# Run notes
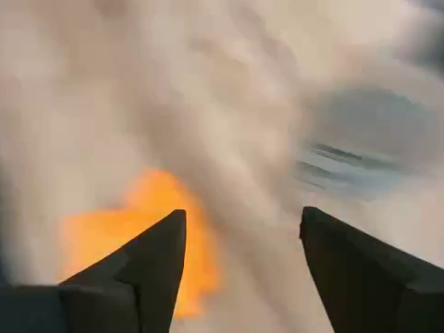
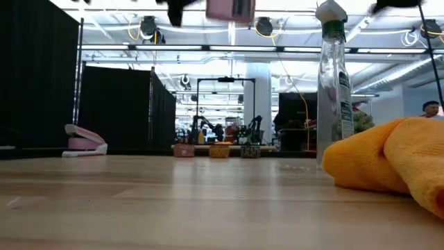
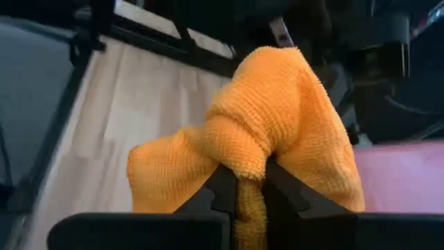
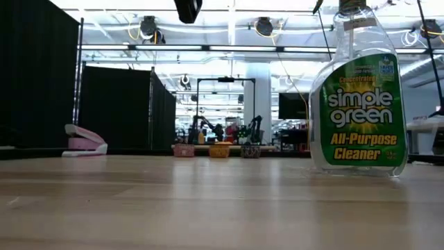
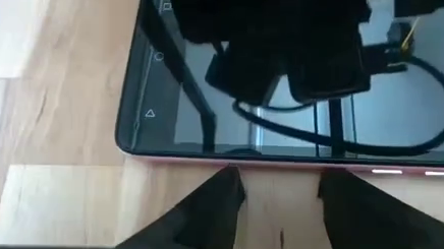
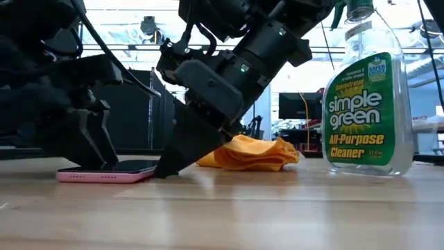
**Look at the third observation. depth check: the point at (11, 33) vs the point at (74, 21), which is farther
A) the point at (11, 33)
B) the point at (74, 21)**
B

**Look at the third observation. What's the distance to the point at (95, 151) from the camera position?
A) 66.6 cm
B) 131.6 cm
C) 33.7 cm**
C

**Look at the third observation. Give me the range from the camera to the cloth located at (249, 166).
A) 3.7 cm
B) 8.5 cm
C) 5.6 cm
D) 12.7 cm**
B

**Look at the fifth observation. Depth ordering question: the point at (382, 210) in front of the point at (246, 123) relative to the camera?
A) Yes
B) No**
A

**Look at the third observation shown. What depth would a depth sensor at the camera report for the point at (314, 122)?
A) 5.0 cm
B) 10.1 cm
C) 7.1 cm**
B

